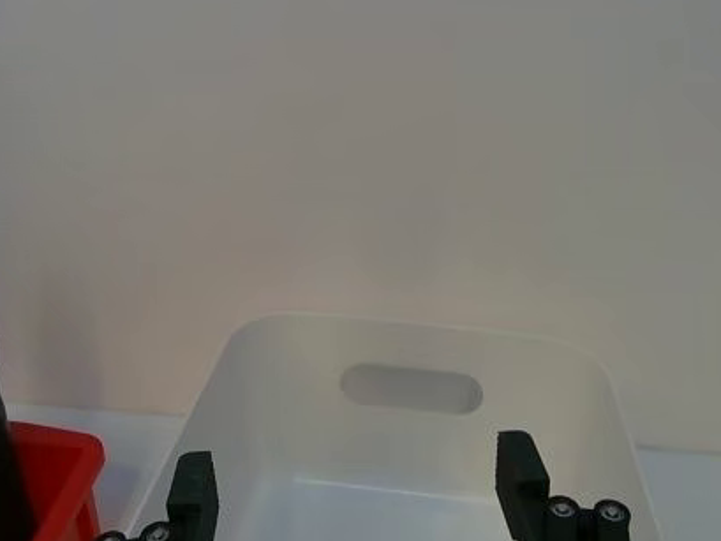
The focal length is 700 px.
- distant one of the spot at (436, 217), the spot at (624, 455): the spot at (436, 217)
- distance from camera to the spot at (325, 101): 359 mm
- sensor-to-spot at (651, 288) distance: 405 mm
- dist the spot at (499, 138) to the spot at (510, 349): 114 mm
- the spot at (510, 349) z distance from camera: 381 mm
